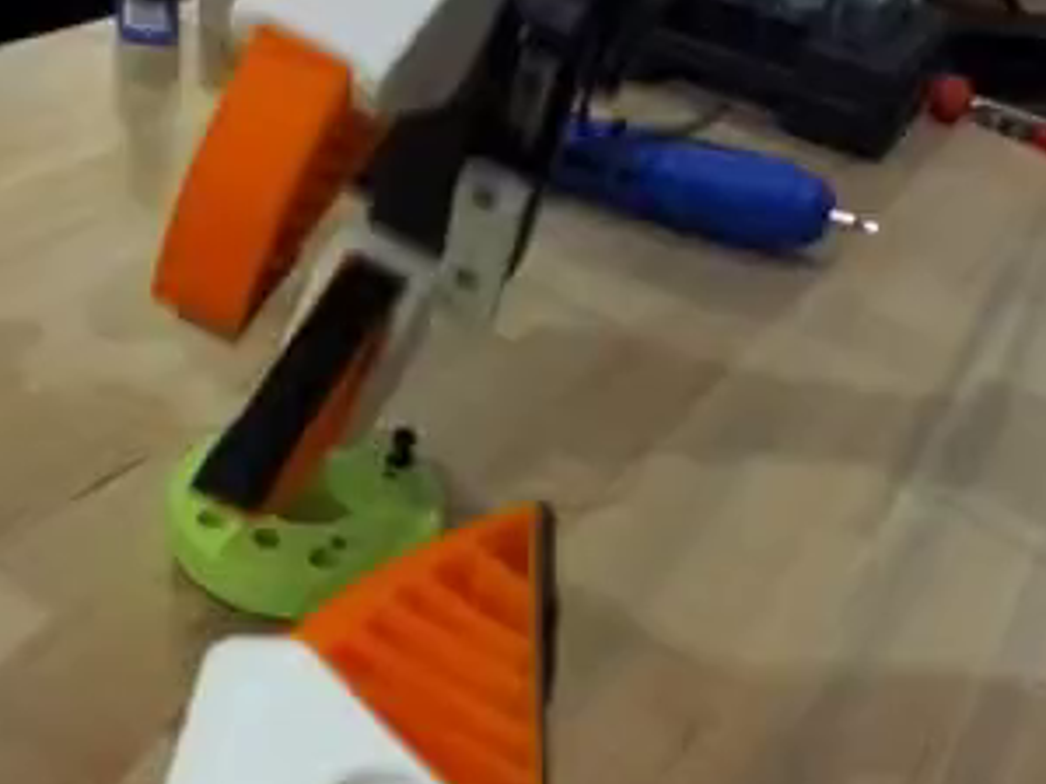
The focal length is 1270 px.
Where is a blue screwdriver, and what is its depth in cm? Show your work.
Position in the image: (725, 194)
Edge pixels: (707, 236), (726, 147)
Apparent size = sqrt((726 - 707)^2 + (236 - 147)^2) = 91 px
True size: about 4.5 cm
Distance from the camera = focal length * true size / apparent size = 1270 * 4.5 / 91 = 62.8 cm
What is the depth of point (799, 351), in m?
0.589
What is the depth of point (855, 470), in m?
0.519
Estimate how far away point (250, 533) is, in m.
0.393
